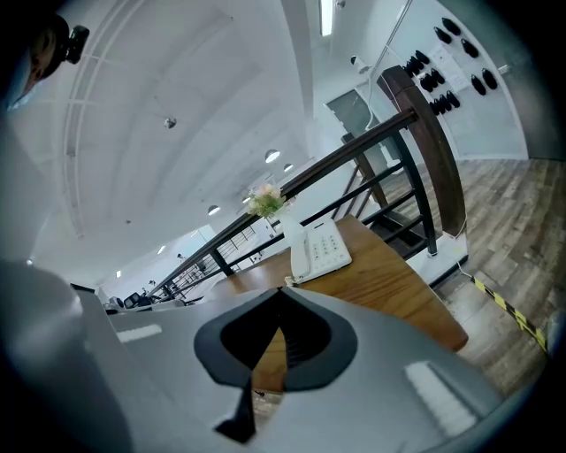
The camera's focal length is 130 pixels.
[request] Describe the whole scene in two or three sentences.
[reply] A tilted wide-angle view shows an indoor space with a white ceiling, round lights and a dark railing. A white telephone and a vase of flowers sit on a brown table in front of the gripper. Dark objects hang on a pale wall at the upper right, above a wood-look floor.
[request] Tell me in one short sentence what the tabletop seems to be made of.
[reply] The tabletop seems to be made of wood.
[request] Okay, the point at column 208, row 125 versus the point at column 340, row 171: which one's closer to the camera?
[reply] the point at column 340, row 171
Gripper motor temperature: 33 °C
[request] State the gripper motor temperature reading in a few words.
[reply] 33 °C
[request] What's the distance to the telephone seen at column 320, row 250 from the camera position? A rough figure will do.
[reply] 0.46 m
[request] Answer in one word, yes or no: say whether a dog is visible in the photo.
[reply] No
